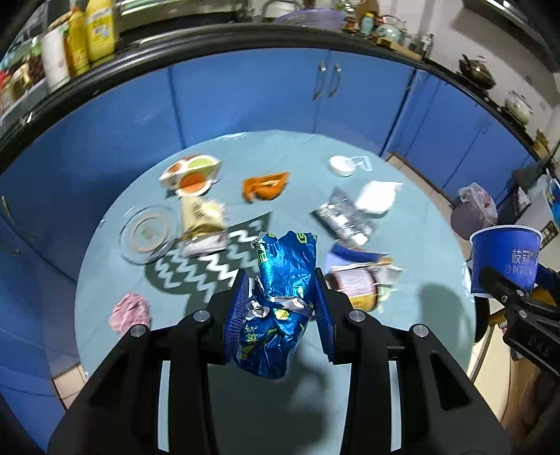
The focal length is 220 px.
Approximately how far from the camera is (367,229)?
257mm

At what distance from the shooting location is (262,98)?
382 millimetres

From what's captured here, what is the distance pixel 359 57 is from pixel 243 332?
68.5 centimetres

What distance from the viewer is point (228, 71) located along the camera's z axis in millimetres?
289

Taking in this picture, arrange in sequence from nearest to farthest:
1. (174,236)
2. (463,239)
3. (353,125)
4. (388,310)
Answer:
(388,310) → (174,236) → (353,125) → (463,239)

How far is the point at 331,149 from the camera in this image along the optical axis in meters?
0.361

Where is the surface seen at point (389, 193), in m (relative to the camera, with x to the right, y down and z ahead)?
(0.151, -0.045, 0.268)

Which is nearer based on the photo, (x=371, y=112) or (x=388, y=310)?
(x=388, y=310)

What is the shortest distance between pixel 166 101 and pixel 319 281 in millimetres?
330

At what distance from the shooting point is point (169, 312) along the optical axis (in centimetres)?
18.2

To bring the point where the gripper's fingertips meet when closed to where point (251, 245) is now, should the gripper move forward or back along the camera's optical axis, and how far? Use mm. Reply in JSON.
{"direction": "forward", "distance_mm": 105}

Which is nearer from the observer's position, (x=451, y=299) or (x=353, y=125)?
(x=451, y=299)

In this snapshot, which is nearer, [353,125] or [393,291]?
[393,291]

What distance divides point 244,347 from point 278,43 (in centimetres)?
44.6

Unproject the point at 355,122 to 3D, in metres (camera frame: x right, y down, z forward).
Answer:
(0.284, -0.383, 0.705)

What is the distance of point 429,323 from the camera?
7.43 inches

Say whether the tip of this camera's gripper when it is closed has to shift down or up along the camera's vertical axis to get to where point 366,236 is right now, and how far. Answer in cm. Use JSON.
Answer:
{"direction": "up", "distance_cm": 2.2}

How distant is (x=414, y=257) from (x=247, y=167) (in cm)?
26.5

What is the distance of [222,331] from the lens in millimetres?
67

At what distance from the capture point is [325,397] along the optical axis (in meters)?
0.147

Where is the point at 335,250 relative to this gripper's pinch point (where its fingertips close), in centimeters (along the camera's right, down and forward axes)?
(6.1, -0.8, 9.9)

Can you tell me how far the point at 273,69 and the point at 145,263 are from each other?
1.295 ft

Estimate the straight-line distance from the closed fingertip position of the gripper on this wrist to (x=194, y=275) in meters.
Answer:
0.119

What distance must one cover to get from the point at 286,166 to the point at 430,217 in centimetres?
24.7

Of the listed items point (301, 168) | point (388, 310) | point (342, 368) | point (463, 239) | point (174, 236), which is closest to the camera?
point (342, 368)

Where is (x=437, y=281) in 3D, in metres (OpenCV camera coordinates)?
(0.206, 0.073, 0.221)

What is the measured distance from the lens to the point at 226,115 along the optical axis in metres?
0.359
